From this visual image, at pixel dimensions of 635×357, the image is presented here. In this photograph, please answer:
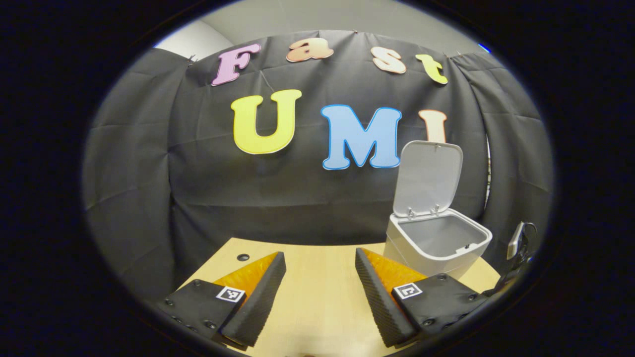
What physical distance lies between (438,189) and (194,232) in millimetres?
1286

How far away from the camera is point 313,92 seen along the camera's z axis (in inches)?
27.22

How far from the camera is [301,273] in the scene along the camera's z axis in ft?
1.663

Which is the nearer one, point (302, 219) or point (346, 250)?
point (346, 250)

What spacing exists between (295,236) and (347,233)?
0.269m

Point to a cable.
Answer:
(535, 229)

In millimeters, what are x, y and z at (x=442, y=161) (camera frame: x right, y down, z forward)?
(348, -66, 340)

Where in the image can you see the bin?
(436, 243)

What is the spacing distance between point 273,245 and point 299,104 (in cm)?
79.5

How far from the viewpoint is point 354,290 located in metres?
0.406

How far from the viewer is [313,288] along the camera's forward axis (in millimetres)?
430

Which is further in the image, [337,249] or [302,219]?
[302,219]

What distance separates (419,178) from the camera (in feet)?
1.159

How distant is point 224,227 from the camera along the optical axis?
768 mm

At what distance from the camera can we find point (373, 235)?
79.3cm

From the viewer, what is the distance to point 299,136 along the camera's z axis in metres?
0.720

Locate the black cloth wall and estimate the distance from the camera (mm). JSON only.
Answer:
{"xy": [198, 188], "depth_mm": 733}

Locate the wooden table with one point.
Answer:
[317, 307]

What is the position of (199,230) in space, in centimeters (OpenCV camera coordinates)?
(-76.4, 35.5, 76.8)

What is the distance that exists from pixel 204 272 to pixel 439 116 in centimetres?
152.8
